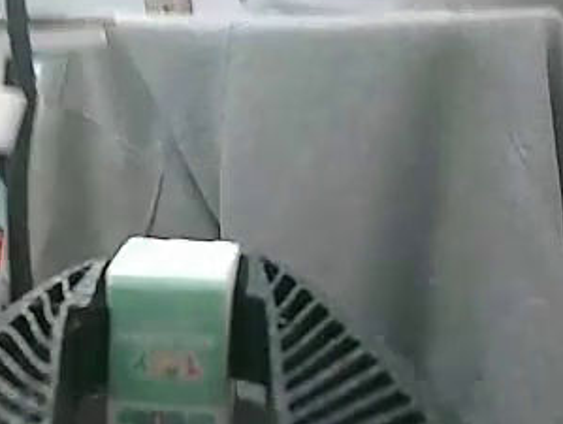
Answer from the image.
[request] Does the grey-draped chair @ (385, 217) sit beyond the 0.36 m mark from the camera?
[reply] yes
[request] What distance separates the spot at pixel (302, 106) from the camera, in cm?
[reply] 57.2 cm
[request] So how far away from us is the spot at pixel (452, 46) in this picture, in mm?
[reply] 540 mm
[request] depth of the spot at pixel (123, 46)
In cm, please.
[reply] 62.0 cm
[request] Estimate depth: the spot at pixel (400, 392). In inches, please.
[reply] 3.9 in
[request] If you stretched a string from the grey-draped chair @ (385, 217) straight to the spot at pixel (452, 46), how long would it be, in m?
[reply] 0.123 m
